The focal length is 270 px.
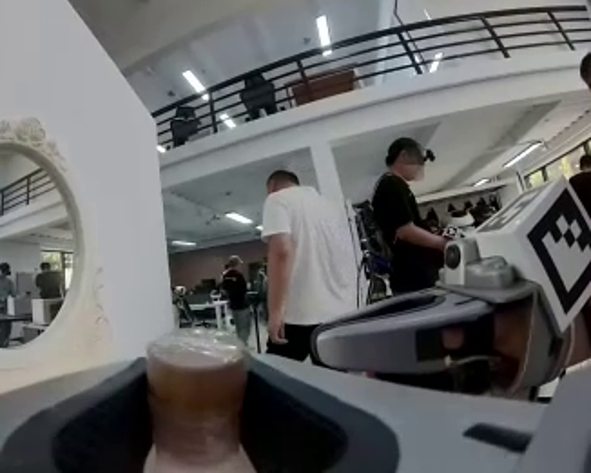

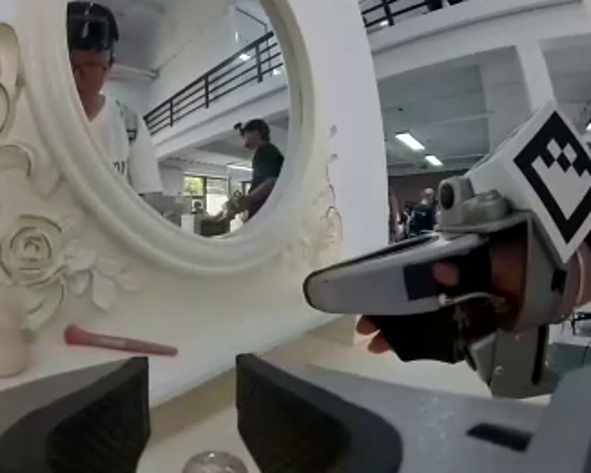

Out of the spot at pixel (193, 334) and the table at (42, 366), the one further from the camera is the spot at pixel (193, 334).
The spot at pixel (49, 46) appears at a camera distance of 15.6 cm.
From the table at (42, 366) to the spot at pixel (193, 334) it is 19.7 cm.
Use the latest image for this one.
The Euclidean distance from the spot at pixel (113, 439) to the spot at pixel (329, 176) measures 58.2 cm.
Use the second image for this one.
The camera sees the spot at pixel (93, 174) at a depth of 20.8 cm.
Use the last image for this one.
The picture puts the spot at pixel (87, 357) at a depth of 18.9 cm.
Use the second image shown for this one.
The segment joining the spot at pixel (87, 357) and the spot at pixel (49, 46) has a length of 31.4 cm.
